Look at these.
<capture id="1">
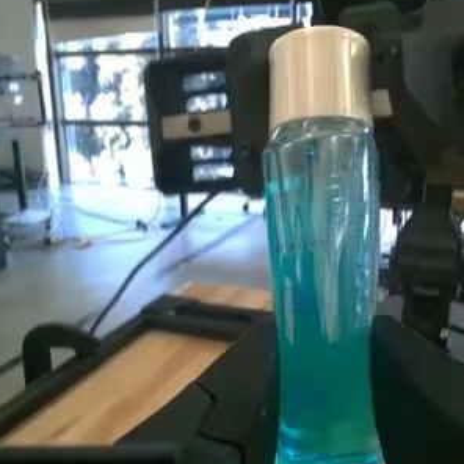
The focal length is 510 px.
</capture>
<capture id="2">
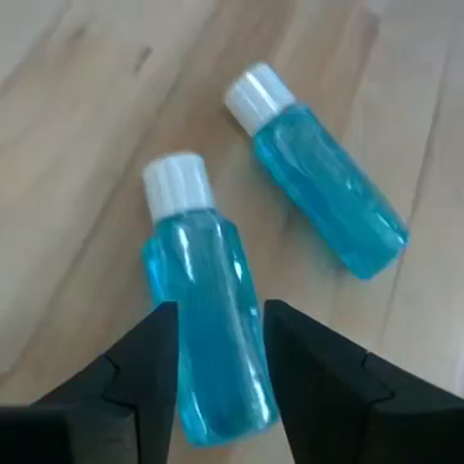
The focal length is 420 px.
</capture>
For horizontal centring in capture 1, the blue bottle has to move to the left.
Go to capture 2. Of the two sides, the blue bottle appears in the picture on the right.
